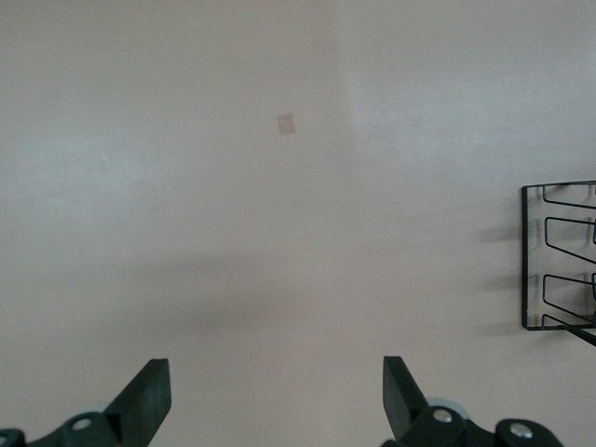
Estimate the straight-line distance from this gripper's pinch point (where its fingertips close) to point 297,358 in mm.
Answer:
455

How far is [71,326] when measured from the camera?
0.609 m

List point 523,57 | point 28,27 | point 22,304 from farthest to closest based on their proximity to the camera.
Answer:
point 22,304
point 28,27
point 523,57

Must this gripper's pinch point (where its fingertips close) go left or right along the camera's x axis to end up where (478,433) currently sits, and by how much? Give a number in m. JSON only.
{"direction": "right", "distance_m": 0.061}

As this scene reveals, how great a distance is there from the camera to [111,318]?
60.3 cm

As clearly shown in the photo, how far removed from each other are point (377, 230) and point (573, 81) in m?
0.355

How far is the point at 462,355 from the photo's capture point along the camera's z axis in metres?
0.576

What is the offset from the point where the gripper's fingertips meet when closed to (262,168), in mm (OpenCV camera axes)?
(-50, -154, 396)

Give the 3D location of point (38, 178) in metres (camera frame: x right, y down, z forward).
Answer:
(-0.427, -0.080, 0.582)

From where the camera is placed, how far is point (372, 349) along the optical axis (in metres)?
0.584

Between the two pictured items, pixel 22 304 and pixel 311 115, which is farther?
pixel 22 304

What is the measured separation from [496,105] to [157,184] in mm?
532

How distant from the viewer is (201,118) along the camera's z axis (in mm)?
557

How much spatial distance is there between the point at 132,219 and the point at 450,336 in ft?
1.786

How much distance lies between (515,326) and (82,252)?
0.711 metres

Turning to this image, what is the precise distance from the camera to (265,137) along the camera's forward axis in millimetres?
555

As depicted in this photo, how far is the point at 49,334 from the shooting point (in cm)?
61.3

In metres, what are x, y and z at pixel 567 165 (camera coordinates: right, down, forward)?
(0.399, -0.093, 0.535)

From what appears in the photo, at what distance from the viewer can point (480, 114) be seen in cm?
53.4

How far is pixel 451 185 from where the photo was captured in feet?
1.798

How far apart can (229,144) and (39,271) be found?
388 millimetres

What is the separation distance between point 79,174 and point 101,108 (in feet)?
0.366

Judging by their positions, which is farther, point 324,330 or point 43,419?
point 43,419

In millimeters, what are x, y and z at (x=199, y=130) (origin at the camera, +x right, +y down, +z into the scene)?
(-157, -150, 559)

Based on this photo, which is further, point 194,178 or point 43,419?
point 43,419

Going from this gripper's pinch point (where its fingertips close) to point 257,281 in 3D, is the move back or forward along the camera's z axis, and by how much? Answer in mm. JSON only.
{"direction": "forward", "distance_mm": 417}

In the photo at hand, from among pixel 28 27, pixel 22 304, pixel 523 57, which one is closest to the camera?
pixel 523 57
